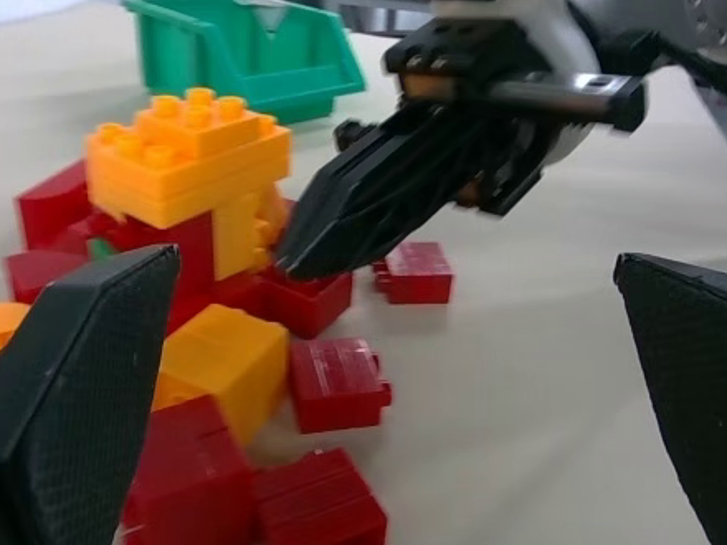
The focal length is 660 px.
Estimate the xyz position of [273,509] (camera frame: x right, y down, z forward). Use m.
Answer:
(-0.022, 0.058, 0.164)

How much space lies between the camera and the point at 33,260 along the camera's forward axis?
232mm

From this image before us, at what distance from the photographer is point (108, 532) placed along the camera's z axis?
0.075 meters

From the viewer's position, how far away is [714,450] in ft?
0.258

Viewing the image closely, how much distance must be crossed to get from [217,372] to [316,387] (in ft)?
0.108

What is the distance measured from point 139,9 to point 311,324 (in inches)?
14.10

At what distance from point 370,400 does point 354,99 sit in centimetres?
38.5

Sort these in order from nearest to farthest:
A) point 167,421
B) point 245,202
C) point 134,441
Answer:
point 134,441 → point 167,421 → point 245,202

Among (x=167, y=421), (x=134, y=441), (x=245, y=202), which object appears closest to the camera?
(x=134, y=441)

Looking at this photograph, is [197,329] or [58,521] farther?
[197,329]

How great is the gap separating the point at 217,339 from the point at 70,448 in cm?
13.7

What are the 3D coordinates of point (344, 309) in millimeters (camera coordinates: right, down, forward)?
(-8, 15, 267)

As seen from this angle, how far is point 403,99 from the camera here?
0.207 metres

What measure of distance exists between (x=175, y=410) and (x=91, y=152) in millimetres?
97

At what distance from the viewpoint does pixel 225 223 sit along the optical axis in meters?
0.226

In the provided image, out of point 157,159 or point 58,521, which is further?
point 157,159

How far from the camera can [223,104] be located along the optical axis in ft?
0.715

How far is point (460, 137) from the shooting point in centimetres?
19.4

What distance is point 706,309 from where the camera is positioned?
80 mm

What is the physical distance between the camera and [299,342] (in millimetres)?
223

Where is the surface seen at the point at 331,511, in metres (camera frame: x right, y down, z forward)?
(-0.008, 0.059, 0.165)

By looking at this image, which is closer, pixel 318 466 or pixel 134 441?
pixel 134 441

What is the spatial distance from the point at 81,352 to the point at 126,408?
0.051ft
